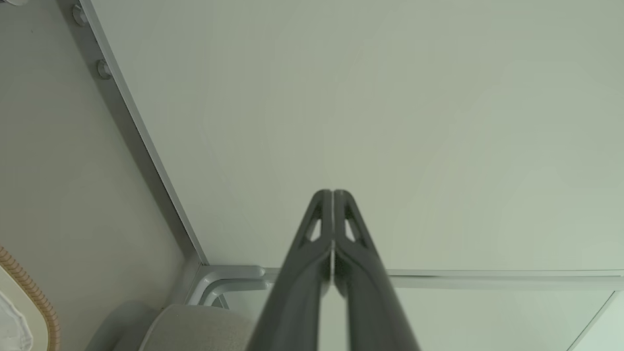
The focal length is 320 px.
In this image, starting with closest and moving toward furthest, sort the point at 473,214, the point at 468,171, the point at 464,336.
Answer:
the point at 468,171 → the point at 473,214 → the point at 464,336

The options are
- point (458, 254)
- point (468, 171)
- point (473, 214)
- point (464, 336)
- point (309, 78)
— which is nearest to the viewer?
point (309, 78)

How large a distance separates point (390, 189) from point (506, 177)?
0.232 m

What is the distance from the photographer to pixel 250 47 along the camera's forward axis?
0.547 m

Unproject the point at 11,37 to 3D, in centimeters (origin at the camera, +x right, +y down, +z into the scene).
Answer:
(-45.3, -20.8, 48.0)

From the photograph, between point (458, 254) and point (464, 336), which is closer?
point (458, 254)

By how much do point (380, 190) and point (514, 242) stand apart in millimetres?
361

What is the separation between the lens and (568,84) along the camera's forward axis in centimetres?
50.9

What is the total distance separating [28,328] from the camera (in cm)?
37.0

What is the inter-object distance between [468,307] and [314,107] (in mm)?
737

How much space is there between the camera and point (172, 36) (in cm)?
54.9

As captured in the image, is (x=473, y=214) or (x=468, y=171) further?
(x=473, y=214)

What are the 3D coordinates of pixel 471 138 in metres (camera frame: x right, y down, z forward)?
(0.302, -0.071, 0.594)

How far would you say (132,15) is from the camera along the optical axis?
0.536m

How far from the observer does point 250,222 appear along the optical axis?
80.7cm

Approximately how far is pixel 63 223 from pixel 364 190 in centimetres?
57.1

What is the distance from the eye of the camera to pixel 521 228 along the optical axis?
716 mm

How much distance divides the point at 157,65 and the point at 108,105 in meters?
0.180

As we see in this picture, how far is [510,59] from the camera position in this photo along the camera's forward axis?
49.9 centimetres

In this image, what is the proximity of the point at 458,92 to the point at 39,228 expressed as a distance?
73.1 centimetres

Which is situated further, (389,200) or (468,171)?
(389,200)

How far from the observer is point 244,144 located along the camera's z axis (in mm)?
667

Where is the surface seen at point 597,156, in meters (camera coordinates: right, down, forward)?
(0.544, -0.037, 0.578)
